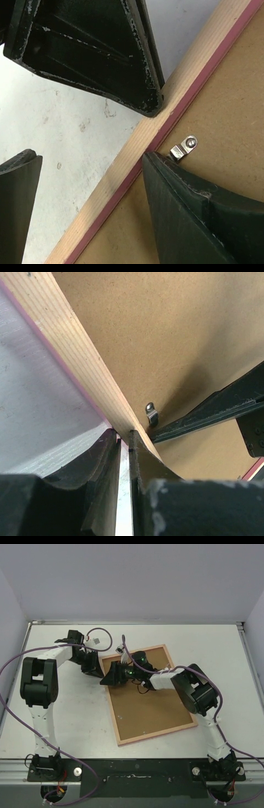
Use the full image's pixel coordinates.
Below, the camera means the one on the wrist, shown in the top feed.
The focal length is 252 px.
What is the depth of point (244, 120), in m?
0.12
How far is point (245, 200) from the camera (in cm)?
7.6
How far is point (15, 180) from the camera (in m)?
0.11
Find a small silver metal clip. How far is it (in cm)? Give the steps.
Location: (181, 148)
Edges: (172, 156), (196, 138)
Apparent size = √((196 − 172)² + (156 − 138)²) = 30 px
True size ≈ 1.7 cm
Distance from the camera = focal length × true size ÷ apparent size = 252 × 1.7 ÷ 30 = 14.3 cm
